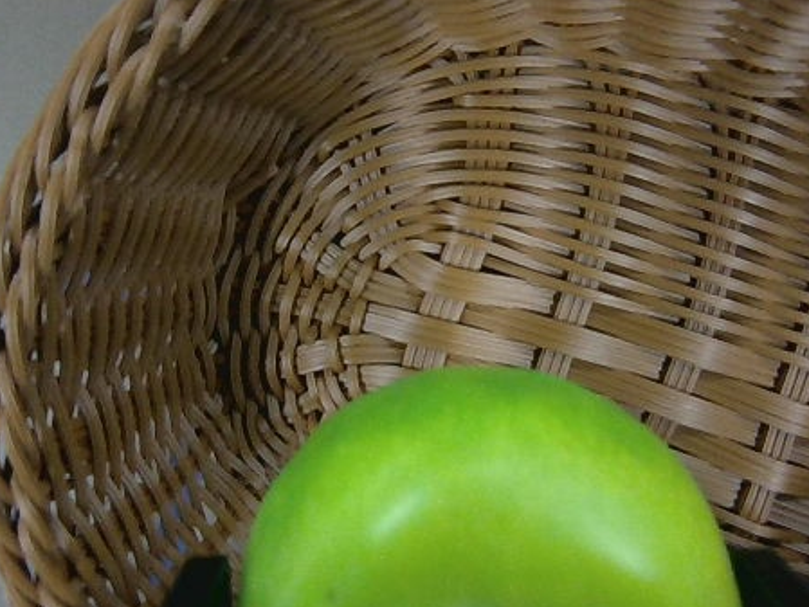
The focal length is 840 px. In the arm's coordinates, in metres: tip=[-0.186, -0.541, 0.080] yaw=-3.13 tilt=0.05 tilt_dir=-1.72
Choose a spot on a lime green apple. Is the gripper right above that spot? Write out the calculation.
Lime green apple: pixel (478, 534)
Spot straight below the gripper: (474, 573)
Offset right in the image: about -0.002 m
Offset up in the image: about 0.021 m
Image right, in the arm's axes = (cos(yaw), sin(yaw)) = (cos(-3.13), sin(-3.13)) = (-1.000, -0.012)
Image up, in the arm's axes = (-sin(yaw), cos(yaw)) = (0.012, -1.000)
Move = offset right * image right + offset up * image up = -0.002 * (-1.000, -0.012) + 0.021 * (0.012, -1.000) = (0.002, -0.021) m
Goal = tip + move = (-0.186, -0.541) + (0.002, -0.021) = (-0.184, -0.562) m
Distance to move = sqrt(0.002^2 + (-0.021)^2) = 0.021 m
Lined up (within 0.02 m)? 0.021 >= 0.02, so no
